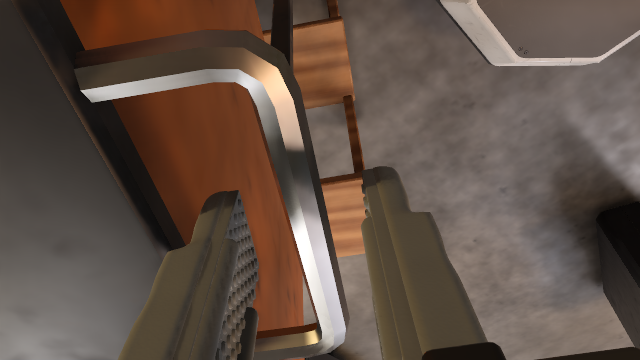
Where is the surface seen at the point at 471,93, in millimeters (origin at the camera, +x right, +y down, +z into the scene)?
(407, -232, 1339)

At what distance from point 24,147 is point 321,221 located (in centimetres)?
7.6

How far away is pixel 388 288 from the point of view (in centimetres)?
9.6

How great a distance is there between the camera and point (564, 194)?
1.606 meters

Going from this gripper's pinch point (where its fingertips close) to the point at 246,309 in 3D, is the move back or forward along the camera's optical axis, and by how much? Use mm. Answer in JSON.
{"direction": "back", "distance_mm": 21}

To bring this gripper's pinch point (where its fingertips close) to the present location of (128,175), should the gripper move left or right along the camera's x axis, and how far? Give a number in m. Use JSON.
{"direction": "left", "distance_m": 0.044}

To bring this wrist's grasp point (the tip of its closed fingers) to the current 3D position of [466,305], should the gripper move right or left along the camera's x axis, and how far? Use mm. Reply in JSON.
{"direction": "right", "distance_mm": 29}

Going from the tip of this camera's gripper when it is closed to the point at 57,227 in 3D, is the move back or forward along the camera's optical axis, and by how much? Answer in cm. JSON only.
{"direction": "back", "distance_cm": 2.0}

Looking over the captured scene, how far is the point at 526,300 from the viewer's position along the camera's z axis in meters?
1.989

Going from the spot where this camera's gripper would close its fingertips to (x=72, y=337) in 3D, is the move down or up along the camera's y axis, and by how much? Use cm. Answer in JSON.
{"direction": "down", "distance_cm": 4.1}

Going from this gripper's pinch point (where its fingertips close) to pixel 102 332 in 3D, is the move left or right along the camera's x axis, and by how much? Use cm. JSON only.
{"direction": "left", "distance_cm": 6.9}

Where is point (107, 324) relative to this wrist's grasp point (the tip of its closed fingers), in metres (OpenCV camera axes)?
(-0.066, 0.035, 0.010)

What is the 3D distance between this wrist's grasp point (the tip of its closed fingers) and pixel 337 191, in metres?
0.720

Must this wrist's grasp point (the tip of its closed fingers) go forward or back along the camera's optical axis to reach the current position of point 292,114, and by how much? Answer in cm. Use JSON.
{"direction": "back", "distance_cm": 3.7}

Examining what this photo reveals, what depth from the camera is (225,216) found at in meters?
0.133

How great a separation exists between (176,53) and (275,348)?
0.120 metres

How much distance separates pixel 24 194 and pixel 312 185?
2.85 inches

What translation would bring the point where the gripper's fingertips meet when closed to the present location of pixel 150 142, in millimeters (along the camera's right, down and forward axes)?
(-48, -24, 0)

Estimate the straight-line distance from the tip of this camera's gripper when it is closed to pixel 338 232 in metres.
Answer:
0.794

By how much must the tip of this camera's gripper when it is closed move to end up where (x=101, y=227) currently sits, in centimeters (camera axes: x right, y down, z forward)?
(-5.5, 0.1, -1.9)
